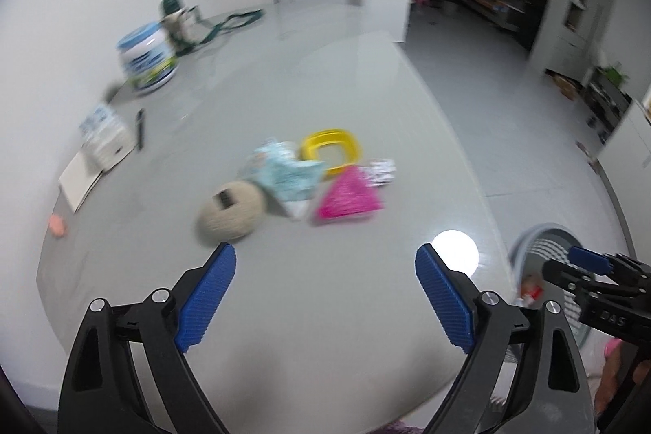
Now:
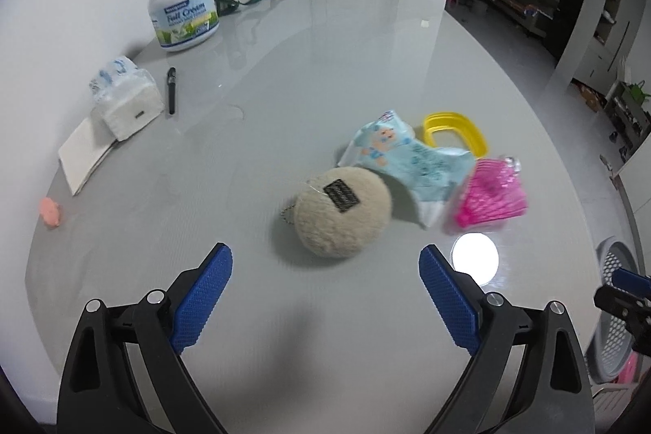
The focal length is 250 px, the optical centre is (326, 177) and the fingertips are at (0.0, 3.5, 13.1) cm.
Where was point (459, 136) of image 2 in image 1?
[339, 148]
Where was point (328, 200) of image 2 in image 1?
[213, 203]
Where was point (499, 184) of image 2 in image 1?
[362, 184]
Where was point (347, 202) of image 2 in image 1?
[226, 204]
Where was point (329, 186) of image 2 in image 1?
[217, 194]
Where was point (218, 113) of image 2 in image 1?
[172, 144]
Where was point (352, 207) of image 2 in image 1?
[229, 207]
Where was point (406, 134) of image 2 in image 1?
[273, 155]
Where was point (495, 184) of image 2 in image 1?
[358, 184]
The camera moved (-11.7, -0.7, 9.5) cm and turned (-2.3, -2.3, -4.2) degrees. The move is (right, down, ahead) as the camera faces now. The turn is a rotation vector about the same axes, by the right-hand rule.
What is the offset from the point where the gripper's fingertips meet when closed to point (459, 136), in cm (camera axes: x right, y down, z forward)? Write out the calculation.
Match in image 1: (339, 148)
Lens distortion: too large to triangulate
Depth ~ 26.5 cm
Right of the camera ~ 15.8 cm
Down from the camera ~ -4.9 cm
From the fingertips = (right, down, depth) - fingertips = (15.8, -4.9, 26.5) - (0.0, 3.5, 13.1) = (15.8, -8.4, 13.4) cm
Is that point where the fingertips would close? no
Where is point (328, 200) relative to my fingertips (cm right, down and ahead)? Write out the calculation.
Match in image 1: (213, 203)
Lens distortion: too large to triangulate
Depth ~ 17.6 cm
Right of the camera = (x - centre x) * depth / focal length = (328 - 326) * 17.6 / 250 = 0.1 cm
Down from the camera = (y - centre y) * depth / focal length = (200 - 177) * 17.6 / 250 = 1.6 cm
From the fingertips = (right, down, depth) - fingertips = (0.1, 1.6, 17.6) - (0.0, 3.5, 13.1) = (0.1, -1.9, 4.5) cm
Is that point where the fingertips would close? no
